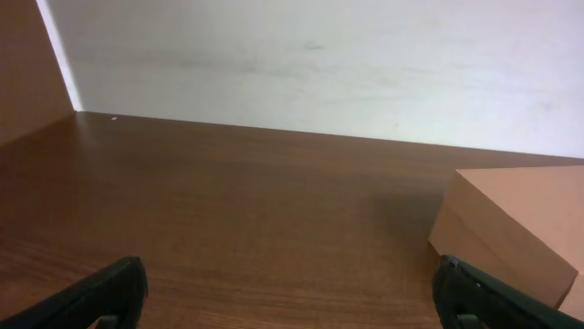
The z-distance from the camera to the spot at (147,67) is 61.2 cm.
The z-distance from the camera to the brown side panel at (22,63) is 55.0 cm.
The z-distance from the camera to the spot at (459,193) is 30.9 cm.
